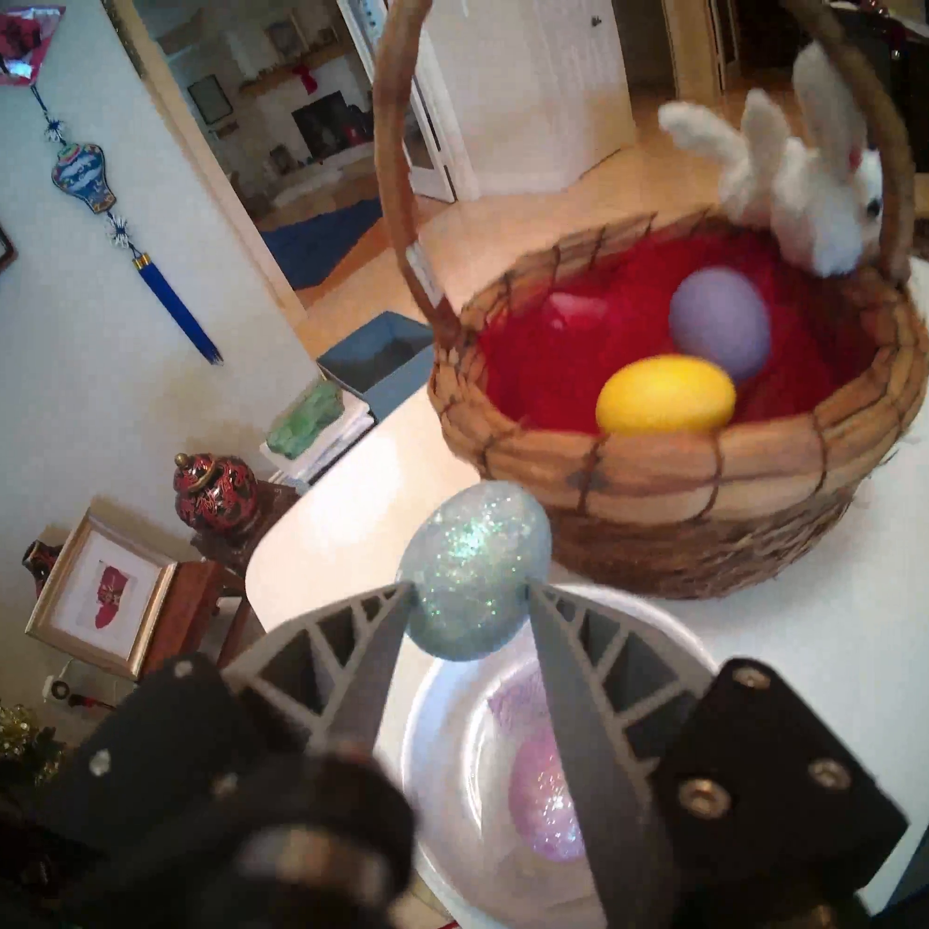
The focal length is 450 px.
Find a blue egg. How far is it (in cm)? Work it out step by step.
Pixel: (472, 556)
Edge pixels: (432, 654), (514, 483)
Span in pixels = √((514 - 432)² + (654 - 483)²) = 190 px
True span ≈ 5.3 cm
Distance = focal length · true span / span in pixels = 450 · 5.3 / 190 = 12.6 cm
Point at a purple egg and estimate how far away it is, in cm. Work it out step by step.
Pixel: (718, 311)
Edge pixels: (674, 292), (770, 346)
Span in pixels = √((770 - 674)² + (346 - 292)²) = 110 px
True span ≈ 4.6 cm
Distance = focal length · true span / span in pixels = 450 · 4.6 / 110 = 18.8 cm
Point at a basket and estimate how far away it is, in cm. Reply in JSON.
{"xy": [676, 514], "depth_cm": 15.2}
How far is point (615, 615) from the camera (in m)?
0.099
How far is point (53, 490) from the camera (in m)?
0.941
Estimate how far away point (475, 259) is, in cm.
249.9
